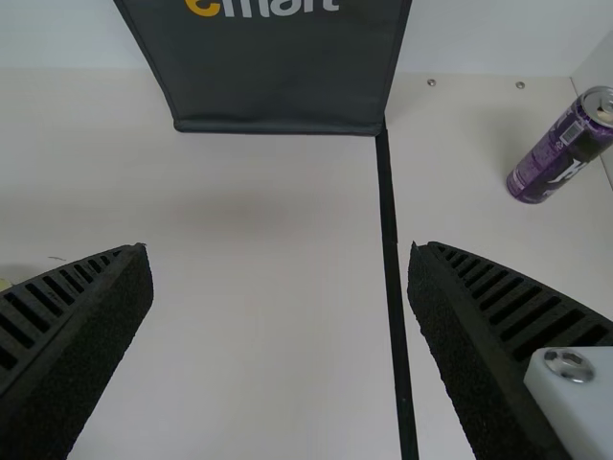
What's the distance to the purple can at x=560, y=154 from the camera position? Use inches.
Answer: Close to 16.0 in.
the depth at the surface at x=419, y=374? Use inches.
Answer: Around 15.9 in.
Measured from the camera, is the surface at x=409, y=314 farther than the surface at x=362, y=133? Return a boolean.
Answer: False
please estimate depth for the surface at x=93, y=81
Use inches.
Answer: The depth is 22.7 in.
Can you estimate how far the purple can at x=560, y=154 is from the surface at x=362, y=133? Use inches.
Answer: Around 9.5 in.
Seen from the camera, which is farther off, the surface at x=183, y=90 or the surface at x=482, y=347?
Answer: I think the surface at x=183, y=90.
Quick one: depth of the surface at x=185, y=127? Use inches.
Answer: It's 20.8 in away.
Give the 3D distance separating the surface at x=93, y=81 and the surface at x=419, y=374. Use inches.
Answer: It's about 24.3 in.
